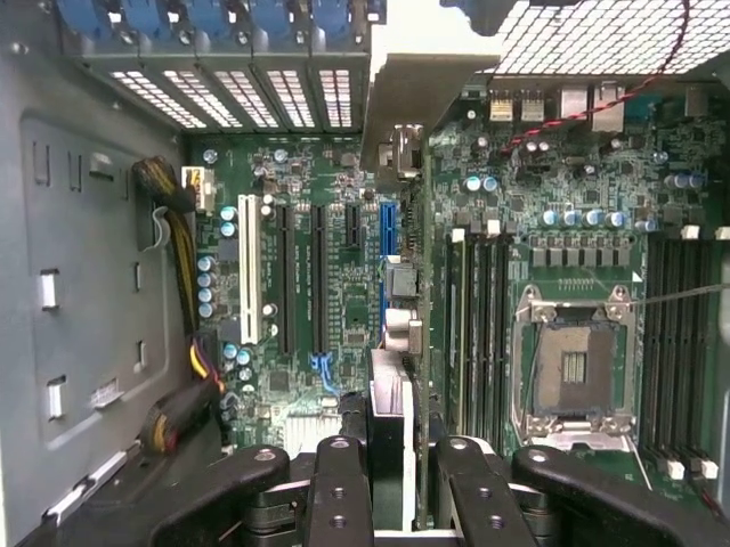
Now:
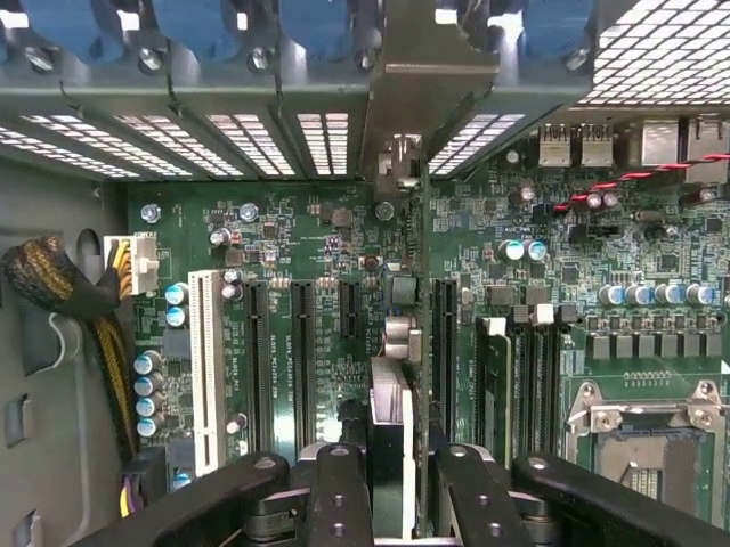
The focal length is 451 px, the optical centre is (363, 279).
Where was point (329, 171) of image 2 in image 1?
[338, 123]
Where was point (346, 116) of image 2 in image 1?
[347, 73]
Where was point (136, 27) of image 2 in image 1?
[237, 20]
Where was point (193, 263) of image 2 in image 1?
[240, 193]
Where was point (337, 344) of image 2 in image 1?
[343, 253]
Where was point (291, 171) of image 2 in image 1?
[312, 123]
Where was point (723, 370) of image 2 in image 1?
[634, 279]
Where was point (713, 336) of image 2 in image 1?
[624, 251]
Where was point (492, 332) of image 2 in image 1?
[454, 239]
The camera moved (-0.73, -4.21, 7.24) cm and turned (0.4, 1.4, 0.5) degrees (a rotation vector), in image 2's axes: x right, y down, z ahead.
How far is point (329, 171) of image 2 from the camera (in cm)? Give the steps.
In image 1: (338, 123)
Lens distortion: small
With the camera's turn undone = (338, 123) rotated by (-0.4, -1.4, -0.5) degrees = (326, 127)
Shift in y = 127 - 171 = -44 px
Pixels from centre = 127 - 279 = -152 px
Depth = (focal length * move down - pixels from centre * move ahead) / shift = (451 * (-4.21) - (-152) * 7.24) / (-44) = (-1898.71 - (-1100.48)) / (-44) = -798.23 / (-44) = 18.1 cm
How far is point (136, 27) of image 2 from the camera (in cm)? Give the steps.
In image 1: (237, 20)
Lens distortion: small
With the camera's turn undone = (237, 20) rotated by (-0.4, -1.4, -0.5) degrees = (223, 23)
Shift in x = 223 - 136 = 87 px
Pixels from centre = 223 - 363 = -140 px
Depth = (focal length * move right - pixels from centre * move ahead) / shift = (451 * (-0.73) - (-140) * 7.24) / 87 = (-329.23 - (-1013.6)) / 87 = 684.37 / 87 = 7.9 cm
